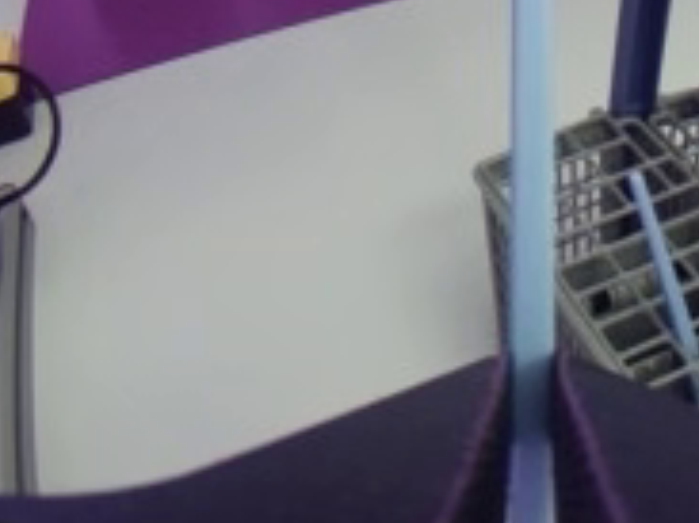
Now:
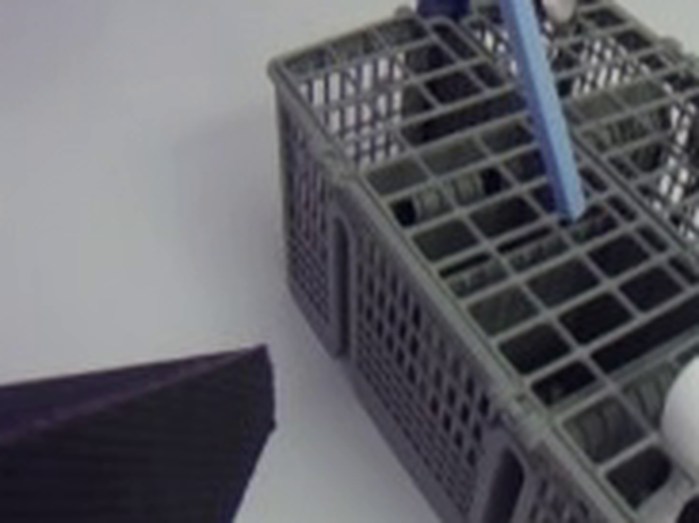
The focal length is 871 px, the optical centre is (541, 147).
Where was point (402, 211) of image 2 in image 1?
[597, 303]
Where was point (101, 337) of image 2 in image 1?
[323, 408]
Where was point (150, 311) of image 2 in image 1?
[370, 384]
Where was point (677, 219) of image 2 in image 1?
out of view
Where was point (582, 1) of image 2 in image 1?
out of view
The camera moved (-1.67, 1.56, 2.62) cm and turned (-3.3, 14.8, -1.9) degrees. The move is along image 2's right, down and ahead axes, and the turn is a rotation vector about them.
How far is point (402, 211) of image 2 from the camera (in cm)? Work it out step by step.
Same point in image 1: (597, 303)
Lens distortion: small
Corrected for the turn = (597, 303) rotated by (3.3, -14.8, 1.9) degrees = (366, 252)
Parallax in y = 252 - 211 = 41 px
Pixels from centre = 252 - 147 = 105 px
Depth = (focal length × move down - pixels from centre × move ahead) / parallax = (871 × 1.56 - 105 × 2.62) / 41 = (1358.76 - 275.1) / 41 = 1083.66 / 41 = 26.4 cm
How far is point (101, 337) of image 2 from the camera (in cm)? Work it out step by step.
Same point in image 1: (323, 408)
Lens distortion: too large to triangulate
Estimated depth ≈ 32.8 cm
